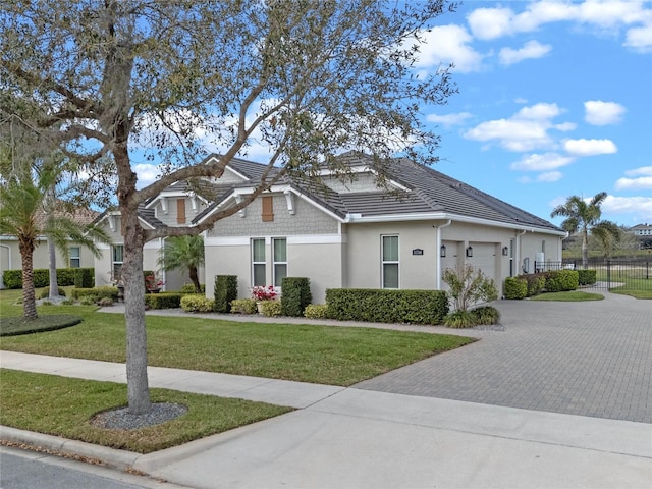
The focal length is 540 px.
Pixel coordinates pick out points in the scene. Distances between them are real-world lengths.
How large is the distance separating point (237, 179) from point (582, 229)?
2621 cm

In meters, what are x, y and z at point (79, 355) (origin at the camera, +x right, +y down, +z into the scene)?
(-5.28, 2.37, 11.56)

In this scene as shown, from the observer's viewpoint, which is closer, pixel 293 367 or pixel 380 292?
pixel 293 367

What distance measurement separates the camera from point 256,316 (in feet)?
58.2

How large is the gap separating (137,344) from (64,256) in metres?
15.0

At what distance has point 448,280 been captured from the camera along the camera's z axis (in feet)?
50.0

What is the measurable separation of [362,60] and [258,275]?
488 inches

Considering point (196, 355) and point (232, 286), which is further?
point (232, 286)

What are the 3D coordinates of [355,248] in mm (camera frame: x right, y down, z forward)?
(950, 117, 17625)

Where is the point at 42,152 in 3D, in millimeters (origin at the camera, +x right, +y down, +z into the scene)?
(-3576, -1162, 6793)

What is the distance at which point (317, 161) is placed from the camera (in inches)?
284

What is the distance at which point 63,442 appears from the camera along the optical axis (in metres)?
6.18

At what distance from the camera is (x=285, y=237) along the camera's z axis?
18.3 metres

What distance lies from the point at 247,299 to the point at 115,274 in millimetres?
8701

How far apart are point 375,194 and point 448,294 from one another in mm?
4331

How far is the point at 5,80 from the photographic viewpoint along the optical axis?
22.1 feet

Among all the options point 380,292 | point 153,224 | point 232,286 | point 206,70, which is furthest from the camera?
point 153,224

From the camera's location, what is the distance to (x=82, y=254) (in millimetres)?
31719

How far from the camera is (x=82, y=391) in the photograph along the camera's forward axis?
8328mm

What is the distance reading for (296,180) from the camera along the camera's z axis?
7910mm

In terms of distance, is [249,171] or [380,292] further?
[249,171]

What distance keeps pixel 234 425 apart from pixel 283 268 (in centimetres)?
1202

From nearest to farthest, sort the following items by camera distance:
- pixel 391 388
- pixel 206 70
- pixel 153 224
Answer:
pixel 206 70 < pixel 391 388 < pixel 153 224
